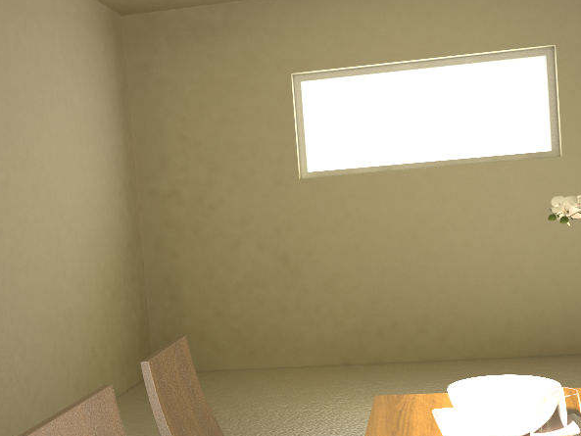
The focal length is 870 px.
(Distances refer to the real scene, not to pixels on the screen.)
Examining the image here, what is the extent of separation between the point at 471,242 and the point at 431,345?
34.4 inches

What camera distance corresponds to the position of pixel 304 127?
7.11 meters

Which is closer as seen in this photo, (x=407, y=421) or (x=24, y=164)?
(x=407, y=421)

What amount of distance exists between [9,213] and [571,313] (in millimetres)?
4252

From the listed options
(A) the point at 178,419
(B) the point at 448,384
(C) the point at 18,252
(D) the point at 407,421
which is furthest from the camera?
(B) the point at 448,384

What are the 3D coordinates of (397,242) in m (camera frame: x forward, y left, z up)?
(6.93, -0.85, -0.20)

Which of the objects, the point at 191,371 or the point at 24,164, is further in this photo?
the point at 24,164

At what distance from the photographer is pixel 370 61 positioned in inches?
273

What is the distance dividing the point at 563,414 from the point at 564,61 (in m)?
5.93

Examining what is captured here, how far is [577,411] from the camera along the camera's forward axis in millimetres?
1215

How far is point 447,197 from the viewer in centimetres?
686

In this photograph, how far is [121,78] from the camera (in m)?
7.07

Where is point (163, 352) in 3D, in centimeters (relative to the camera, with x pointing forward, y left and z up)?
(192, 29, -30)

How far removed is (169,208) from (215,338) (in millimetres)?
1149

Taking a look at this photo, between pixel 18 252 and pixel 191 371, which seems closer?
pixel 191 371

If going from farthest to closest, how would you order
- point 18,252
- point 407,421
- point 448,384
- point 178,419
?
point 448,384 > point 18,252 > point 407,421 > point 178,419

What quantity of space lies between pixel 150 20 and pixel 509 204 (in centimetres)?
325

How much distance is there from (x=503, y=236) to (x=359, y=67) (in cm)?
175

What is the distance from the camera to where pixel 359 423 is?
5129 millimetres

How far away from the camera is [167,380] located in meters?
1.90

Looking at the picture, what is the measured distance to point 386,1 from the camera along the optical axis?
690 cm

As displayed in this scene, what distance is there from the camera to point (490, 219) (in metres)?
6.81

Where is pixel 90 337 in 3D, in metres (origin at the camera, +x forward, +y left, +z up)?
(5.97, 1.39, -0.83)
